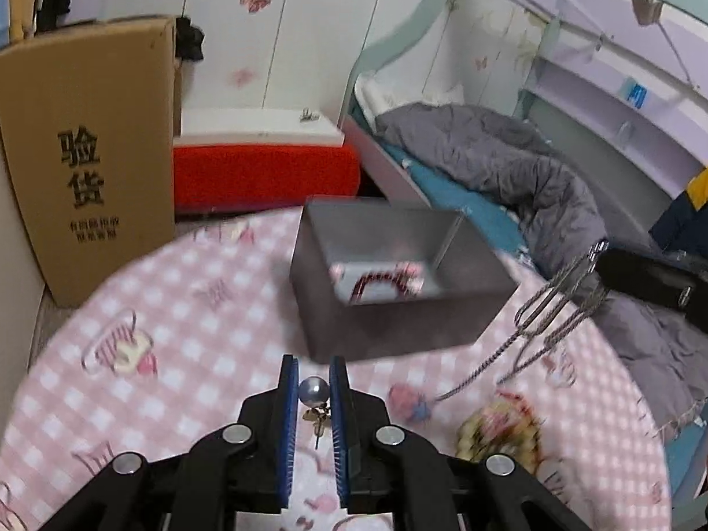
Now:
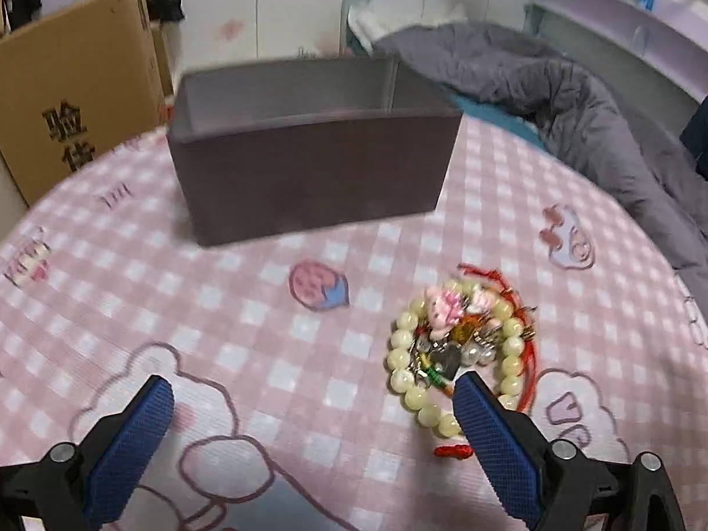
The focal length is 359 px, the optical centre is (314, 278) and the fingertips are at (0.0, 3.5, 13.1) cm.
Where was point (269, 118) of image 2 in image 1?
[369, 263]
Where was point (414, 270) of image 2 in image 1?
[466, 392]
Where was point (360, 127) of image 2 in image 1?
[455, 300]
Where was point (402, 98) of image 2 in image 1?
[458, 249]
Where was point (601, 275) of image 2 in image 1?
[580, 389]
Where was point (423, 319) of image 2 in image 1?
[477, 430]
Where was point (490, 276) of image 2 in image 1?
[515, 398]
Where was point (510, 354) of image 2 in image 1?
[526, 450]
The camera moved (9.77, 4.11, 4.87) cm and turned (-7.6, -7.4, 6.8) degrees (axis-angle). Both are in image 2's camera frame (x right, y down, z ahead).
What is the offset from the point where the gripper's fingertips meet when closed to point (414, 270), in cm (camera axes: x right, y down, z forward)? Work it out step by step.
In image 1: (466, 392)
Lens distortion: too large to triangulate
Estimated depth ≈ 18.0 cm
Right of the camera ≈ 5.2 cm
Down from the camera ≈ -0.4 cm
Offset = (right, down, depth) − fingertips = (5.2, -0.4, 18.0) − (0.0, 3.5, 13.1) = (5.2, -3.9, 4.9) cm
Would closing now pinch that exact spot? no
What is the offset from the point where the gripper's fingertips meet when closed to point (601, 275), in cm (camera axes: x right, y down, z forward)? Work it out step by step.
In image 1: (580, 389)
Lens distortion: too large to triangulate
Estimated depth ≈ 18.1 cm
Right of the camera ≈ 19.1 cm
Down from the camera ≈ -0.2 cm
Offset = (right, down, depth) − fingertips = (19.1, -0.2, 18.1) − (0.0, 3.5, 13.1) = (19.1, -3.7, 5.0) cm
Would closing now pinch that exact spot? no
